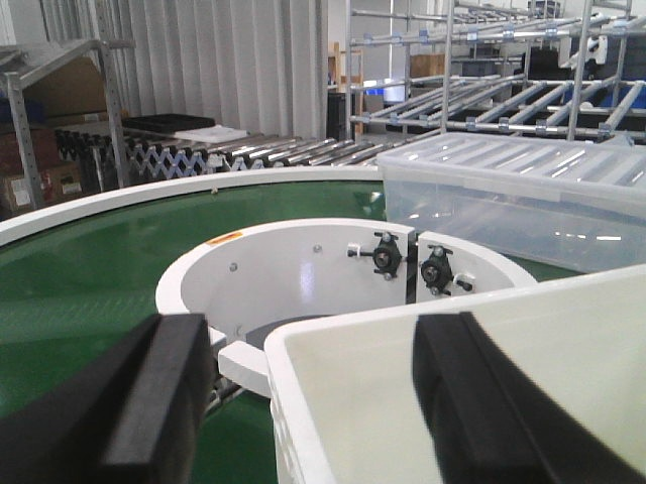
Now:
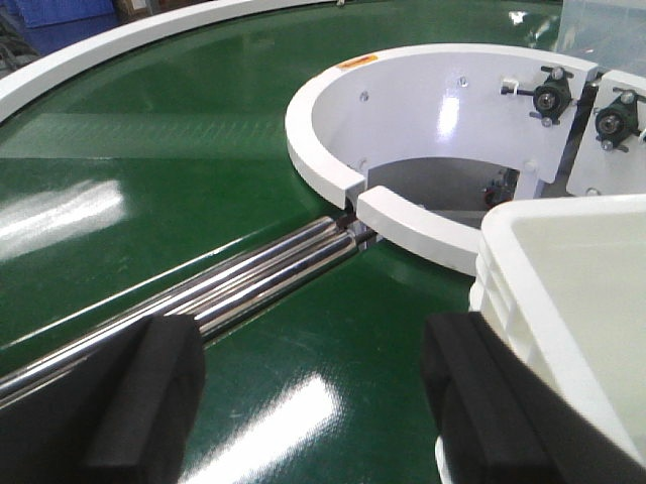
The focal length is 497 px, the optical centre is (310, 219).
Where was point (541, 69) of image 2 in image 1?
[374, 234]
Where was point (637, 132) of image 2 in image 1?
[451, 278]
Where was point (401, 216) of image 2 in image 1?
[254, 365]
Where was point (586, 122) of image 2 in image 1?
[416, 274]
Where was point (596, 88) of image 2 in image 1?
[417, 246]
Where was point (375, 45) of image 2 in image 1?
[244, 224]
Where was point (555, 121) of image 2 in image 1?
[394, 275]
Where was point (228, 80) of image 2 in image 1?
[105, 263]
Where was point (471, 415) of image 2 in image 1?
on the gripper
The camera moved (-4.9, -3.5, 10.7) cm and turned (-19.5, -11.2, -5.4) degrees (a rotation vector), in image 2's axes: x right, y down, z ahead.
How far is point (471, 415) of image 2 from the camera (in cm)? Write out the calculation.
Match in image 1: it moves with the camera, so can't triangulate
Estimated depth ~ 8.3 cm
